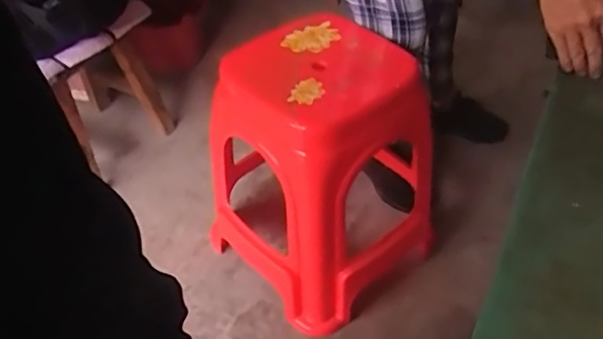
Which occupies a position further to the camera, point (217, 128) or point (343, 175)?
point (217, 128)

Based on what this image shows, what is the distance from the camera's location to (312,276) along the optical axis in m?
1.097

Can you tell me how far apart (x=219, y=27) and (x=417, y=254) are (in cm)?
110.1

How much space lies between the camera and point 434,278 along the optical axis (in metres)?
1.243

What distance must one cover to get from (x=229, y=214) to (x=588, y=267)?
799mm

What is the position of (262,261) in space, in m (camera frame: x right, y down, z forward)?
(-0.075, 0.179, 1.172)

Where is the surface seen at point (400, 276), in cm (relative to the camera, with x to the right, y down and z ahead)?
(21.0, 22.7, 126.7)

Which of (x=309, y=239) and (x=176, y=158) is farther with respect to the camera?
(x=176, y=158)

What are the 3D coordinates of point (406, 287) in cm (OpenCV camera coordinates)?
(21.7, 24.4, 123.6)

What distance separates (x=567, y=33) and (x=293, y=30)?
1.823 ft

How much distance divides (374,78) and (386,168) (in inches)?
14.06

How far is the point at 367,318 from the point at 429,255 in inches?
7.95

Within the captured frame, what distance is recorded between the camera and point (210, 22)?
2007mm

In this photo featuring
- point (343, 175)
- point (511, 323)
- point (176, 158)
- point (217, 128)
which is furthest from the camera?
point (176, 158)

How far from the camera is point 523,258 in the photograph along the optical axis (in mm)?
546

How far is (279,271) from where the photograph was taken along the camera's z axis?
113.9cm

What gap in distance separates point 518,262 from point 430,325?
25.89 inches

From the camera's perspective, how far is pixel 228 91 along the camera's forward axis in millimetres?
1078

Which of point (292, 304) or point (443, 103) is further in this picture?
point (443, 103)

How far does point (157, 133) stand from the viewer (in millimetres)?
1606

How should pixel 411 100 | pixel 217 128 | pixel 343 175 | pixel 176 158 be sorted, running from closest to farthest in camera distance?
pixel 343 175
pixel 411 100
pixel 217 128
pixel 176 158

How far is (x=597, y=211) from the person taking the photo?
1.984 ft

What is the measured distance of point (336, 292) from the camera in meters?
1.128
